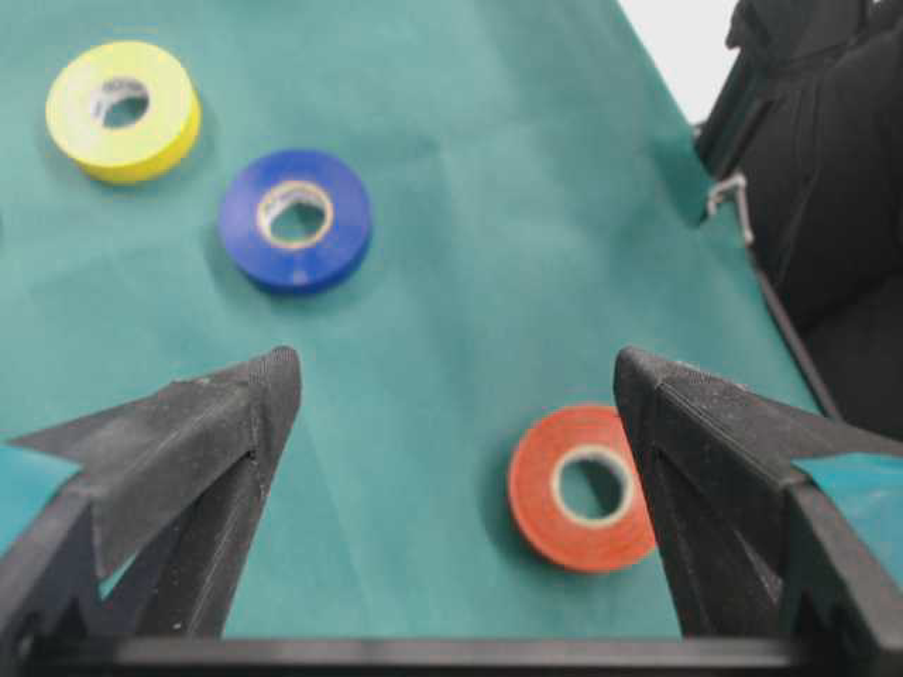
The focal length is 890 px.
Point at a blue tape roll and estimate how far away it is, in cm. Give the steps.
Pixel: (284, 179)
Opposite edges: (219, 221), (370, 221)
Size in pixels = 370 - 219 = 151 px
True size ≈ 7.6 cm
Distance = focal length × true size / size in pixels = 890 × 7.6 / 151 = 44.8 cm
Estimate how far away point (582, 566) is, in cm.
39.3
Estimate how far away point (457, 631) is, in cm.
40.1
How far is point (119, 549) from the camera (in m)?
0.099
